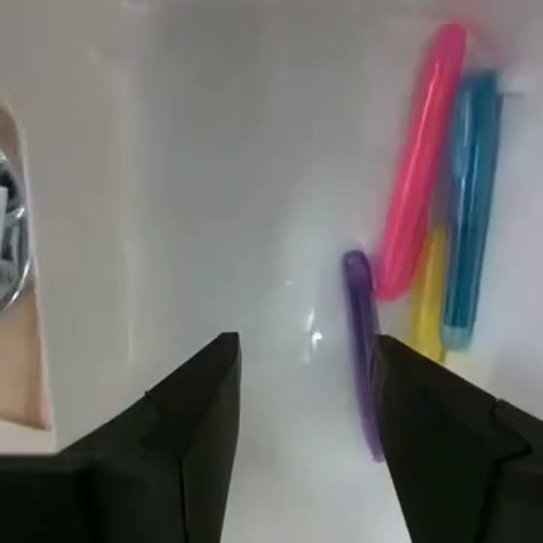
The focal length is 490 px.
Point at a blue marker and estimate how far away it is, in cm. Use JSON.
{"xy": [474, 128], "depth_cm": 15.4}
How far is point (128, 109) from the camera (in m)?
0.17
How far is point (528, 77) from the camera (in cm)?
15.0
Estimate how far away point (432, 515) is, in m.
0.08
